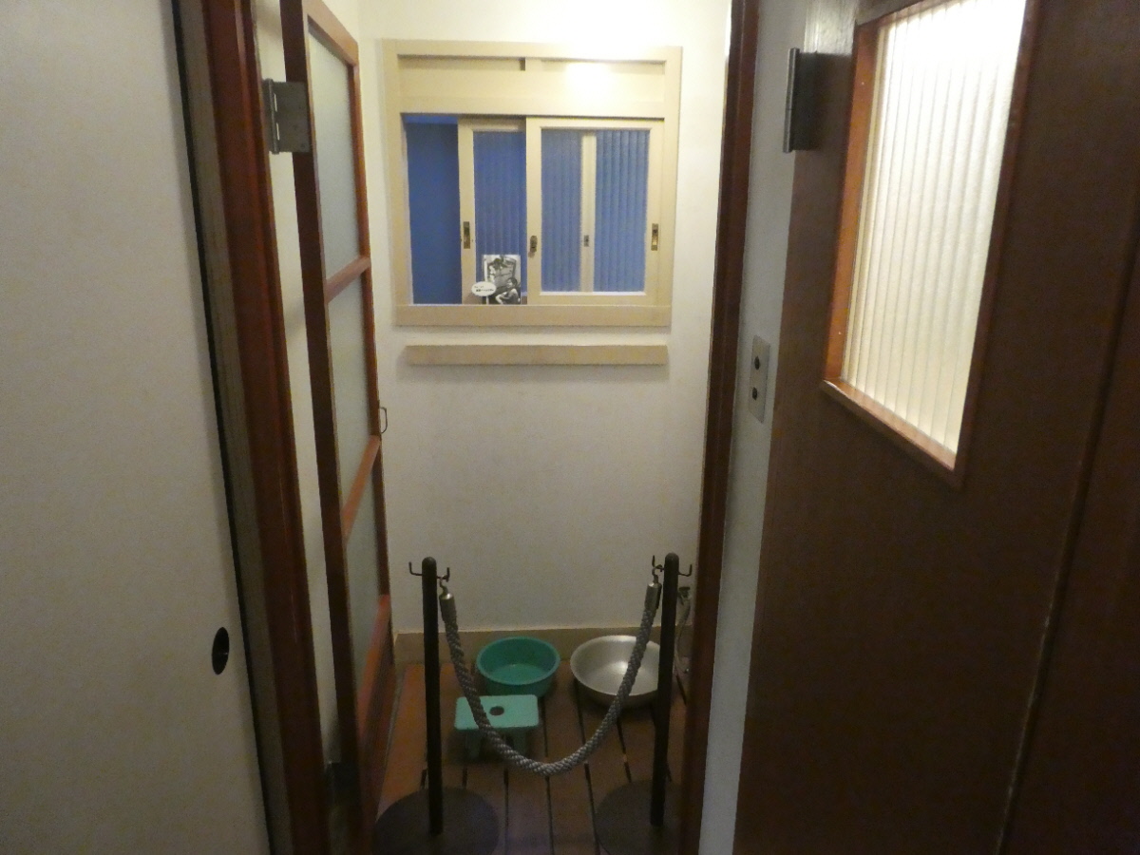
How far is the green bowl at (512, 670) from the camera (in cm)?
246.9
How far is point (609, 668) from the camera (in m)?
2.401
